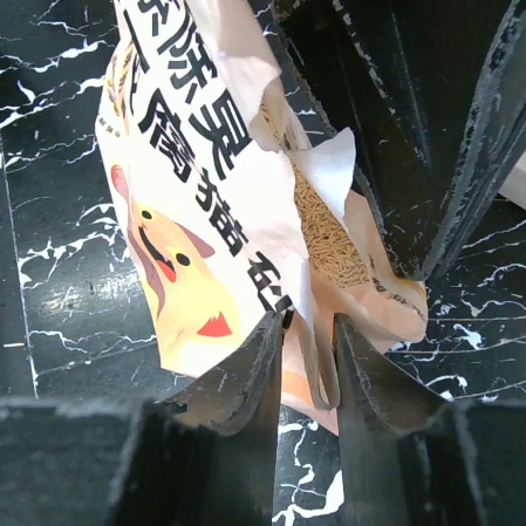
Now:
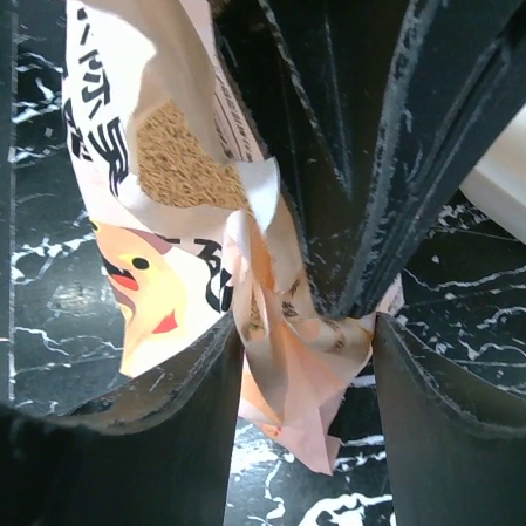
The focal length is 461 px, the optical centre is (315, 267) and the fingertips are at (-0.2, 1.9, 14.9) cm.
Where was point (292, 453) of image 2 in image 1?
[316, 422]
